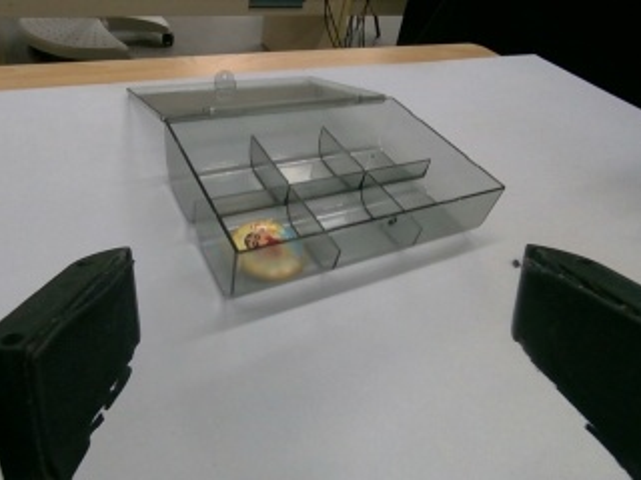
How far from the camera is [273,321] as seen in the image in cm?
22.7

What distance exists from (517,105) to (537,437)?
40.3cm

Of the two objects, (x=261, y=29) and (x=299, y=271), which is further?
(x=261, y=29)

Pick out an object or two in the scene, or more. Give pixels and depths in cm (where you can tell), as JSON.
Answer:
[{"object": "small round yellow-and-red token", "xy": [267, 247], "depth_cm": 20.2}, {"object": "clear compartment box", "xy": [325, 197]}]

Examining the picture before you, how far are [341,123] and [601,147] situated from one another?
298mm

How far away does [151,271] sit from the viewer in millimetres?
232

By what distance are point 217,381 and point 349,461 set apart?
0.219 ft

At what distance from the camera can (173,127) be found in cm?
27.0

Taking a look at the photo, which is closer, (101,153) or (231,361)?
(231,361)

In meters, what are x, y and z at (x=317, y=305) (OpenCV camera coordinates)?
(-0.002, 0.036, 0.241)

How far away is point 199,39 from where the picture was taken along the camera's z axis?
2134 mm

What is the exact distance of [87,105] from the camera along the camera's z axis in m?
0.336

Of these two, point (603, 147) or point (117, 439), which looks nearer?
point (117, 439)

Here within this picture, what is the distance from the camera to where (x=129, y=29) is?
193.9 centimetres

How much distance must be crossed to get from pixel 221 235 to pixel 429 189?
0.185 metres

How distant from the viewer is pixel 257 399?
0.194m

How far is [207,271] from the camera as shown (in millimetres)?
240

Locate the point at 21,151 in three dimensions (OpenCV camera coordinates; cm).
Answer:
(-20.6, -6.2, 28.0)
